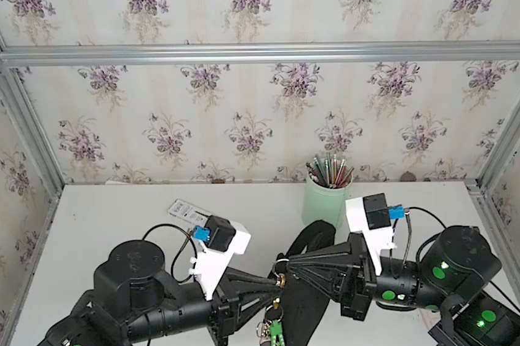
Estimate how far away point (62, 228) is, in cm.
114.6
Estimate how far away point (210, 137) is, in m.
1.164
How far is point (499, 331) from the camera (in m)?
0.507
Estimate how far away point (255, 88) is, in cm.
106.9
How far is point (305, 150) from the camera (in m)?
1.199
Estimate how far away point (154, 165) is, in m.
1.233
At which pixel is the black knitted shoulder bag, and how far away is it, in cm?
(301, 309), 55.7 cm
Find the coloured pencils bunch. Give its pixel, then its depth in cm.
(332, 172), 107.3 cm
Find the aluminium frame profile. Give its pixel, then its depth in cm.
(431, 47), 96.4 cm
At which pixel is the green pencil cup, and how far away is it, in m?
(318, 200), 1.055 m
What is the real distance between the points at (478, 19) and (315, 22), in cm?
34.0
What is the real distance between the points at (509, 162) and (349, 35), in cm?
56.4
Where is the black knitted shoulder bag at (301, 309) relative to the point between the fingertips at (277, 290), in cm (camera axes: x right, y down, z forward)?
2.8, 1.9, -3.4
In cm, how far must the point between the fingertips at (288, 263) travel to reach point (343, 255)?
6.9
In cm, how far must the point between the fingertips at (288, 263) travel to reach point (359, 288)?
9.3
